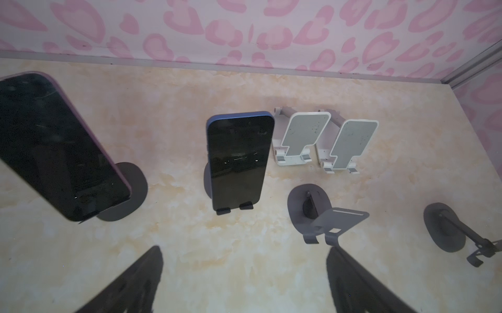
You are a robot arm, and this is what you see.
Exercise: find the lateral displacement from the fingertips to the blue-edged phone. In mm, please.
Left by 4 millimetres

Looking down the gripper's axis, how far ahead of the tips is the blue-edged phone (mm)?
118 millimetres

